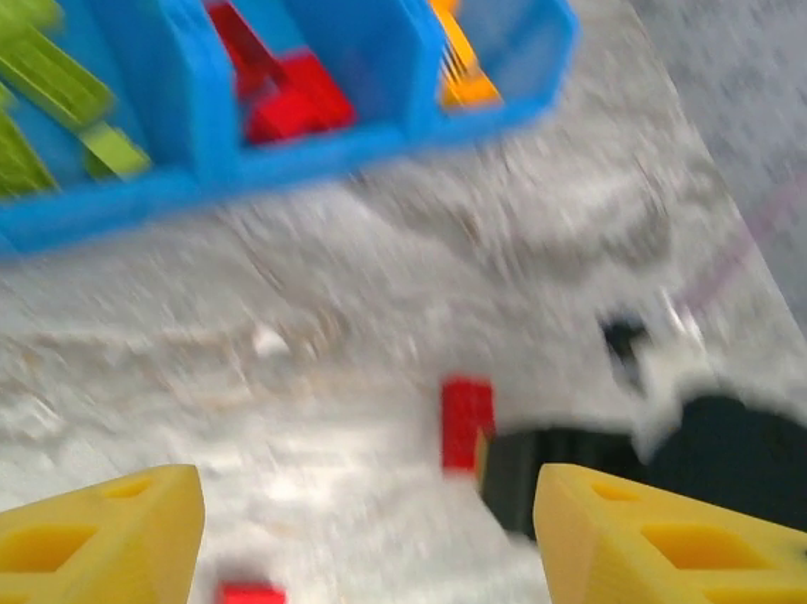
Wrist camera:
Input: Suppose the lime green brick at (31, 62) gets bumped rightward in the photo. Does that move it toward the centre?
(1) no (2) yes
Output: (2) yes
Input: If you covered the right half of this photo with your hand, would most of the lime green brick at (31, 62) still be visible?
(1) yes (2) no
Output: (1) yes
